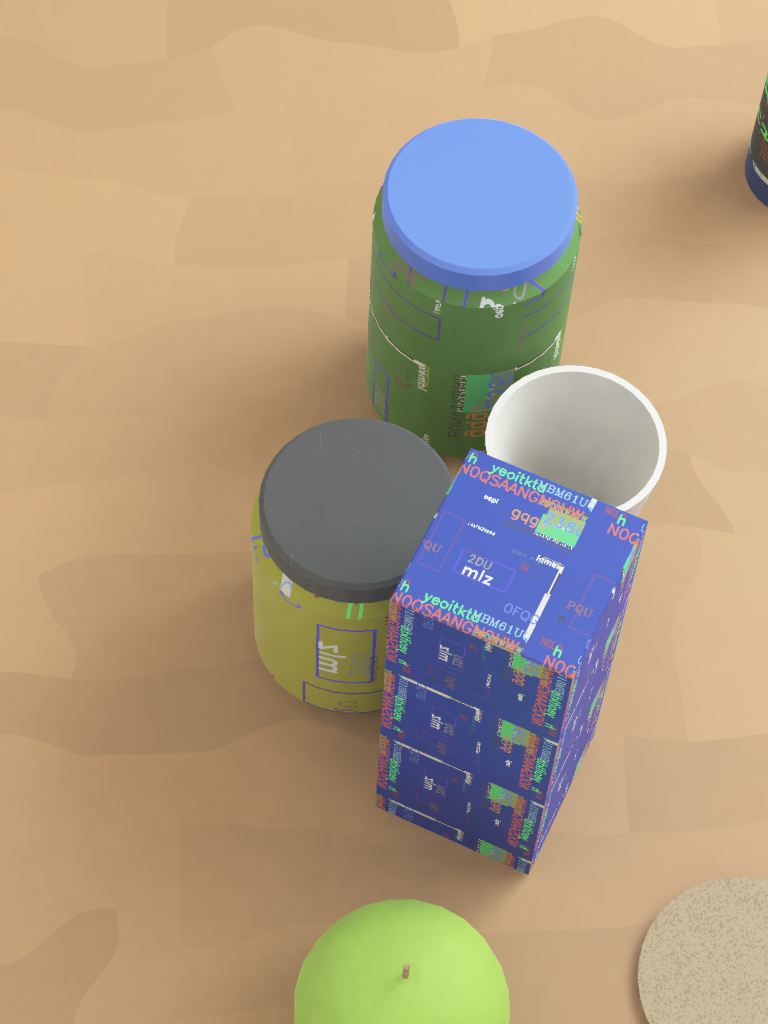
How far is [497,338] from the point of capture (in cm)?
102.8

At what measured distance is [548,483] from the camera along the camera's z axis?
0.893m

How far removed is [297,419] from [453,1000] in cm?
31.5

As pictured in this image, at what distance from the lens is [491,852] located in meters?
1.016

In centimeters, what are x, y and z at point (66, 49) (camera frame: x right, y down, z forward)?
(-15.9, -23.2, 122.9)

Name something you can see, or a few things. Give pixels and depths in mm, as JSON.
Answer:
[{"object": "box", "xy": [501, 657], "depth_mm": 866}]

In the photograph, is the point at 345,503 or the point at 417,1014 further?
the point at 345,503

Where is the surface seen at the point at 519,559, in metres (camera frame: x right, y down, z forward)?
(0.049, 0.017, 0.877)

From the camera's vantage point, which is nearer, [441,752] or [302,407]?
[441,752]

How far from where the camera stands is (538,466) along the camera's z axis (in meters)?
1.095

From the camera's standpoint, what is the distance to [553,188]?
101.3 centimetres

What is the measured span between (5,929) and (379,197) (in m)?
0.341

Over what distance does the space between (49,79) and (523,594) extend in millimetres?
478

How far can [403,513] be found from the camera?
0.971 m

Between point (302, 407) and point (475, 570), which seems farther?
point (302, 407)

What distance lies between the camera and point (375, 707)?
104.3cm

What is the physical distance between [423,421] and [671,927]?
9.80 inches

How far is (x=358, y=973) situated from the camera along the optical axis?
3.012ft
